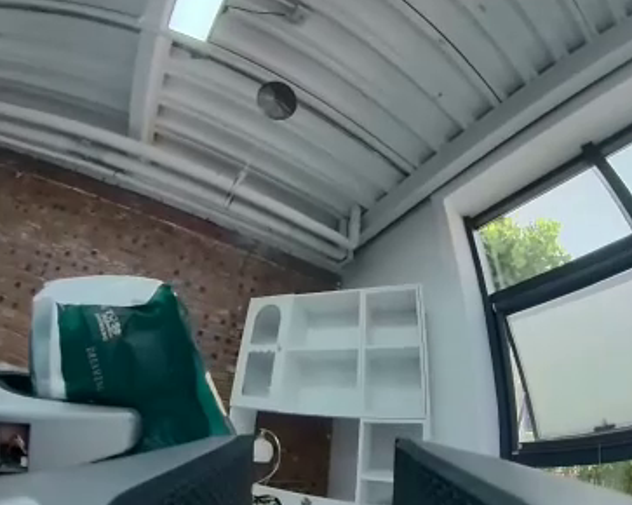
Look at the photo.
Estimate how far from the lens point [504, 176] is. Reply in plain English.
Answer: From the lens, point [504, 176] is about 1.4 m away.
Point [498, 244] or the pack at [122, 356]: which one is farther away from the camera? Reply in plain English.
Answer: Between point [498, 244] and the pack at [122, 356], the greater distance from the camera belongs to point [498, 244].
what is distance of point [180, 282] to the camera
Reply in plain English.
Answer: The camera sees point [180, 282] at a depth of 1.6 m.
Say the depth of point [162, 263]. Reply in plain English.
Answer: Point [162, 263] lies at roughly 1.6 m from the camera.
